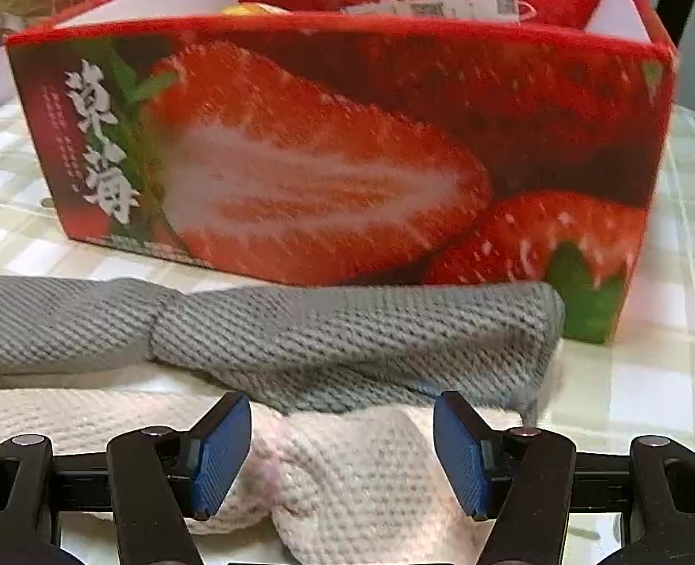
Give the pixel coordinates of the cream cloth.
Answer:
(369, 471)

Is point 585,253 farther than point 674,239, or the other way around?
point 674,239

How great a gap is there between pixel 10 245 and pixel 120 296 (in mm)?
157

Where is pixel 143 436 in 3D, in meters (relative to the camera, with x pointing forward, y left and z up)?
(0.094, 0.035, -0.026)

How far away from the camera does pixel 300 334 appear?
8.38 inches

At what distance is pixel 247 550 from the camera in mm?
169

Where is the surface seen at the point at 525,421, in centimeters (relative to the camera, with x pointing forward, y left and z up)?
(20.5, -6.5, -5.1)

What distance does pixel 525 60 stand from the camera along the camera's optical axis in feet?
0.574

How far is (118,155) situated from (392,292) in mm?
153

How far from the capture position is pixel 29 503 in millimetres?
66

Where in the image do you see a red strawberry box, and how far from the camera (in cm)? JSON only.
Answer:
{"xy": [345, 140], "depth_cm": 21.9}

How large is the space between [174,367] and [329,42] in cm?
14.5

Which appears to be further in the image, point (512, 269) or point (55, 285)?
point (55, 285)

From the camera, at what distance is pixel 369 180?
22.6cm

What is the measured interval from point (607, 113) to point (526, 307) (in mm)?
73

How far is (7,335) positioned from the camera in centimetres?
22.8

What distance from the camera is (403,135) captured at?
209 mm

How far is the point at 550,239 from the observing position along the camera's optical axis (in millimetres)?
214

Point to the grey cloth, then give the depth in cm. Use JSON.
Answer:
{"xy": [243, 336], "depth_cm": 21.7}

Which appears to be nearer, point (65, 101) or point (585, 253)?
point (585, 253)
